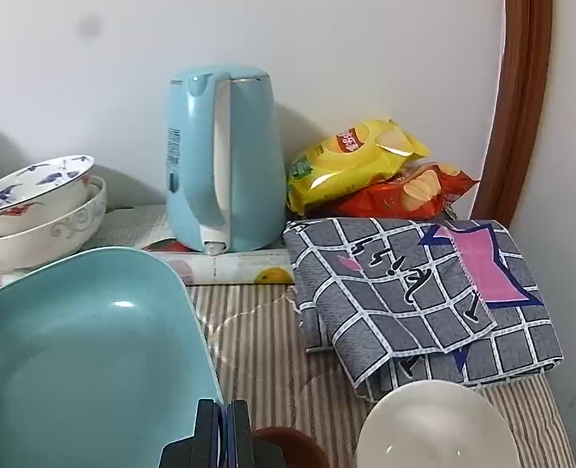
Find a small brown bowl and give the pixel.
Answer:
(292, 451)

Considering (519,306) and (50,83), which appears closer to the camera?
(519,306)

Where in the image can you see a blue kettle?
(224, 156)

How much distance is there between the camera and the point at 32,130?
0.458 meters

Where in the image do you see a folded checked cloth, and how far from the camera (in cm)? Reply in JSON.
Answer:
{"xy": [426, 289], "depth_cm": 34.7}

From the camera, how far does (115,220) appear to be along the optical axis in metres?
0.505

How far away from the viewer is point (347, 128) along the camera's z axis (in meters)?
0.529

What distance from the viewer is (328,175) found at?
17.63 inches

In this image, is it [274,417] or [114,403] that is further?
[274,417]

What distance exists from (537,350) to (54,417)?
15.36 inches

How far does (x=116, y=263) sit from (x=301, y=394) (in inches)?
7.77

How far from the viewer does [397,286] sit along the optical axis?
34.5cm

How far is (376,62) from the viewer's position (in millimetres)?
481

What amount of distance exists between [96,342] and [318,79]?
1.472ft

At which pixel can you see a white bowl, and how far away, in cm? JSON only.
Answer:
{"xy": [436, 461], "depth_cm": 23.8}

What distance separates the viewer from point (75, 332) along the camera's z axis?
0.156 meters

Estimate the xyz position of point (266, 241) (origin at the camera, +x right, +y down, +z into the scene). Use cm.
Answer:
(-2.5, 0.9, 43.7)

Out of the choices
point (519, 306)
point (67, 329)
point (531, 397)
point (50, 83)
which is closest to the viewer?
point (67, 329)

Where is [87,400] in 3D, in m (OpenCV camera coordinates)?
(-0.086, 0.070, 0.133)

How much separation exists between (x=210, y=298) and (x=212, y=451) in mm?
307

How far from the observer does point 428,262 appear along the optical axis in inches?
14.20
